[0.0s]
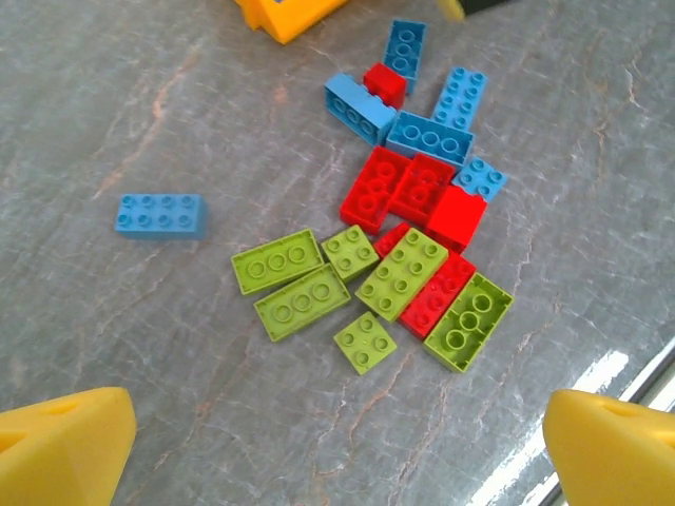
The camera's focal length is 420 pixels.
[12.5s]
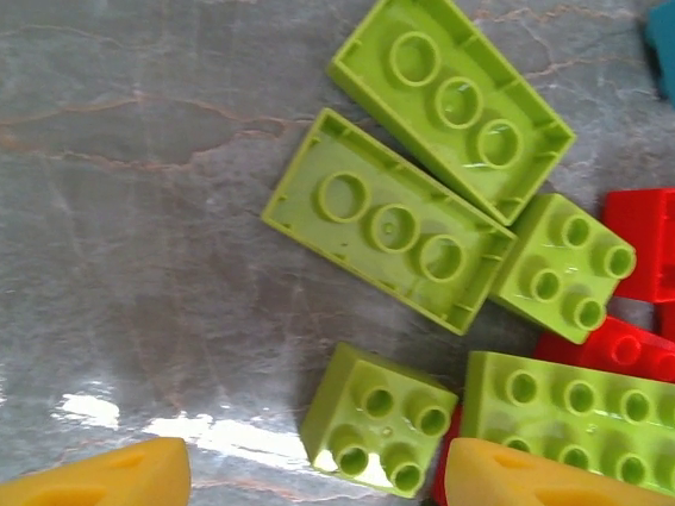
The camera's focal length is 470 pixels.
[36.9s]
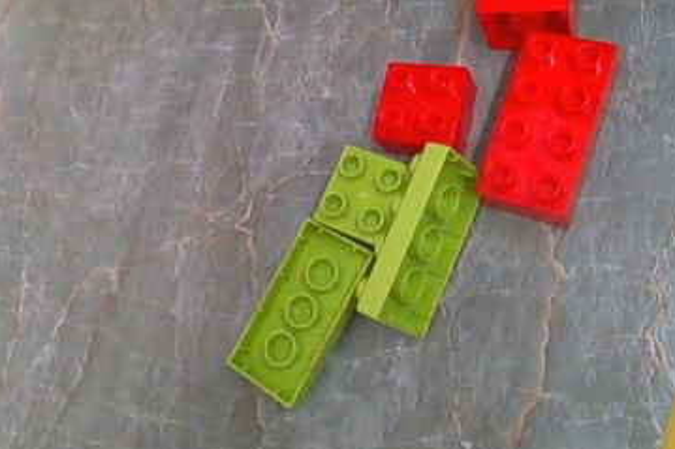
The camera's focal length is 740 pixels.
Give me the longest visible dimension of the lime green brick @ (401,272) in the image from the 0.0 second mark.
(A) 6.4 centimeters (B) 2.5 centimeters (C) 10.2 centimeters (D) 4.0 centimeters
A
